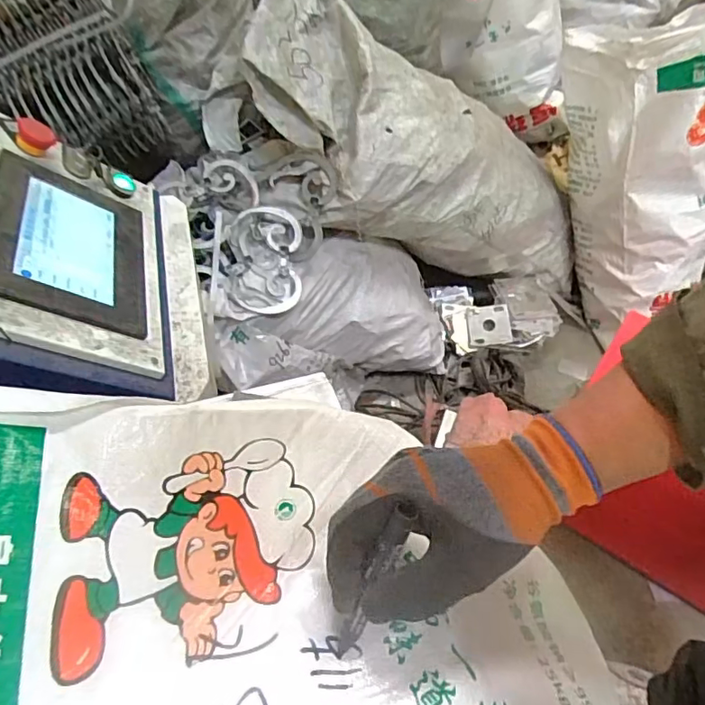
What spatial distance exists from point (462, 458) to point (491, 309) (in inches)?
40.13

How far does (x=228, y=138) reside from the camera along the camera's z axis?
1.085 m

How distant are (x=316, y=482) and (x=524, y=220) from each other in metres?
1.035

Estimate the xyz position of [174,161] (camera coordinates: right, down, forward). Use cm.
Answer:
(-38.2, -40.9, 116.6)

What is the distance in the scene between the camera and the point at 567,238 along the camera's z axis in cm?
143.0

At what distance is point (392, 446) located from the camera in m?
0.442

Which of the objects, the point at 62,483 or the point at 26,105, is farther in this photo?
the point at 26,105

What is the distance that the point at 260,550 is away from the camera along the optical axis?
38.1cm

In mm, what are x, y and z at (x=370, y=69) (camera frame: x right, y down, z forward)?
(34, -518, 997)

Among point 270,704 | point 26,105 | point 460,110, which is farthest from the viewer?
point 460,110

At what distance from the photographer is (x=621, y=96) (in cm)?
110.8

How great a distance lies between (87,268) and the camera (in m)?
0.529

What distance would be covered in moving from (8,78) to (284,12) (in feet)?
1.678

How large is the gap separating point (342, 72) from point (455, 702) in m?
1.016

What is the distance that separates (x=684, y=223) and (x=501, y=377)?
52.3 centimetres

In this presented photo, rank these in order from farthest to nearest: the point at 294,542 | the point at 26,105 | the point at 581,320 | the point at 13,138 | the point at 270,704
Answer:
1. the point at 581,320
2. the point at 26,105
3. the point at 13,138
4. the point at 294,542
5. the point at 270,704

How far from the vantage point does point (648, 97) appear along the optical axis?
1093 mm

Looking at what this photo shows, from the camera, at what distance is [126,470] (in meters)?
0.363

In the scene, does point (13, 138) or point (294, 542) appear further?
point (13, 138)

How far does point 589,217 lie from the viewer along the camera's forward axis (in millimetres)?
1293

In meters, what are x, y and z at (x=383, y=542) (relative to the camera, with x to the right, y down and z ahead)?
(0.018, 0.111, 0.318)

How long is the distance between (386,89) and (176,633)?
0.990 m

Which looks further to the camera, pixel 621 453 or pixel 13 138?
pixel 13 138
